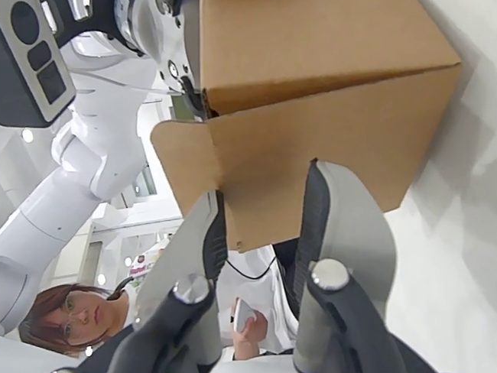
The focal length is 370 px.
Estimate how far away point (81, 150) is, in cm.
49.6
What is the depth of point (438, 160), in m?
0.15
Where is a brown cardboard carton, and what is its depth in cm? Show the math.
Position in the image: (324, 60)
Edges: (153, 132), (452, 48)
Apparent span = sqrt((452 - 153)^2 + (132 - 48)^2) = 311 px
Physical span ≈ 10.1 cm
Distance from the camera = focal length * physical span / apparent span = 370 * 10.1 / 311 = 12.0 cm
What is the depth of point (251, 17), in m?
0.13
